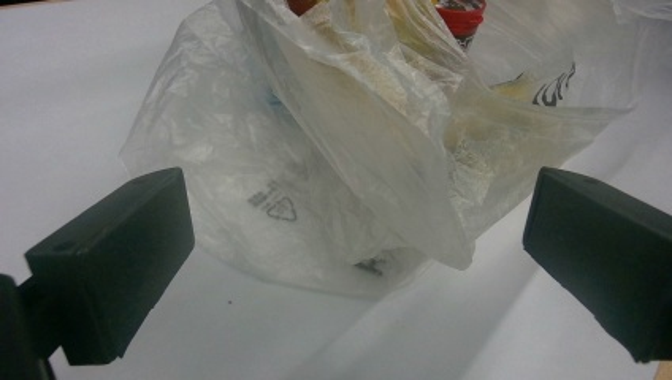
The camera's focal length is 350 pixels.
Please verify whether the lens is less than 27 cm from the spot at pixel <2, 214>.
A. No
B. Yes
B
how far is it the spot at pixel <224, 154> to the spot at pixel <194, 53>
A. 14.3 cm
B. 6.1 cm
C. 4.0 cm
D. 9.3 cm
B
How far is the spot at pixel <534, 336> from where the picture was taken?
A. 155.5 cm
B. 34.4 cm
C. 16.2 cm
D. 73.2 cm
C
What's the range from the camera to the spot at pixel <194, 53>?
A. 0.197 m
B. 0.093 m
A
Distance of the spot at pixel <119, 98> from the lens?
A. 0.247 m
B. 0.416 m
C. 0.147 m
A
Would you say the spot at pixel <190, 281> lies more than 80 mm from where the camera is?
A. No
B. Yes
B
